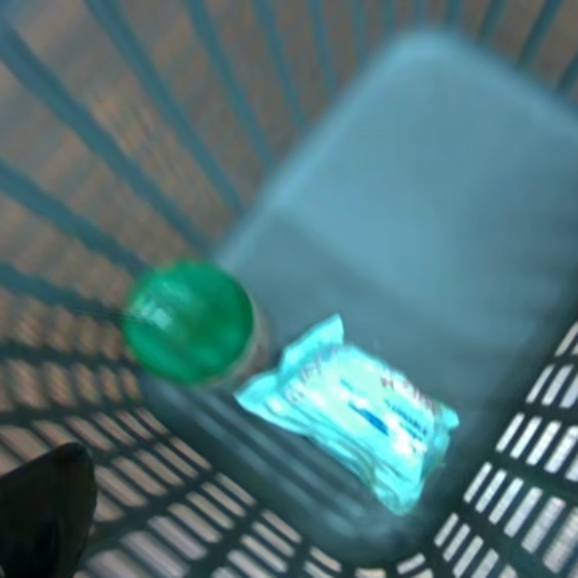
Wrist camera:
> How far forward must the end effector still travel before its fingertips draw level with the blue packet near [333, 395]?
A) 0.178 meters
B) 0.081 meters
A) 0.178 meters
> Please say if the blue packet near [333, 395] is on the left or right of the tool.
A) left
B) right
A) left
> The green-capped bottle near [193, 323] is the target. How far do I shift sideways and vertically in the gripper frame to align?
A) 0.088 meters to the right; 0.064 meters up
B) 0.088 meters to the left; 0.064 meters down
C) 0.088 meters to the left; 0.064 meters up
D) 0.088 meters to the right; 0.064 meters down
B) 0.088 meters to the left; 0.064 meters down
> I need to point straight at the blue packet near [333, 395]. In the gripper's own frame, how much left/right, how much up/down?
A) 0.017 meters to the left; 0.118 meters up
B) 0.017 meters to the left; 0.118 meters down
B) 0.017 meters to the left; 0.118 meters down
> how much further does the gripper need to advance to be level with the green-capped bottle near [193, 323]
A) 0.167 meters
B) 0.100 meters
A) 0.167 meters
